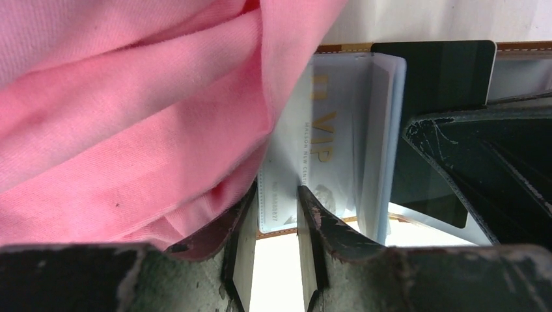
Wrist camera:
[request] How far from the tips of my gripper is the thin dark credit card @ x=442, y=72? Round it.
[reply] The fingertips are 9 cm from the thin dark credit card @ x=442, y=72.
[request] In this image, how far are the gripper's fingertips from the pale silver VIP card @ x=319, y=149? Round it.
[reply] It's 3 cm.
